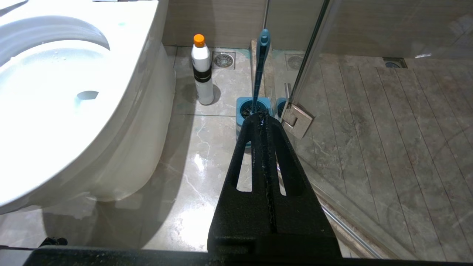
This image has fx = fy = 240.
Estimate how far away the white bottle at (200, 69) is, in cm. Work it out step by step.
Physical size: about 5.6 cm
Endpoints: (193, 70), (211, 68)
Apparent size = sqrt((211 - 193)^2 + (70 - 68)^2) = 18 px
Distance = focal length * physical size / apparent size = 240 * 5.6 / 18 = 74.7 cm
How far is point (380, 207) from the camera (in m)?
0.69
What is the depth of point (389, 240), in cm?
65.0
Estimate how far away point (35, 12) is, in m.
0.50
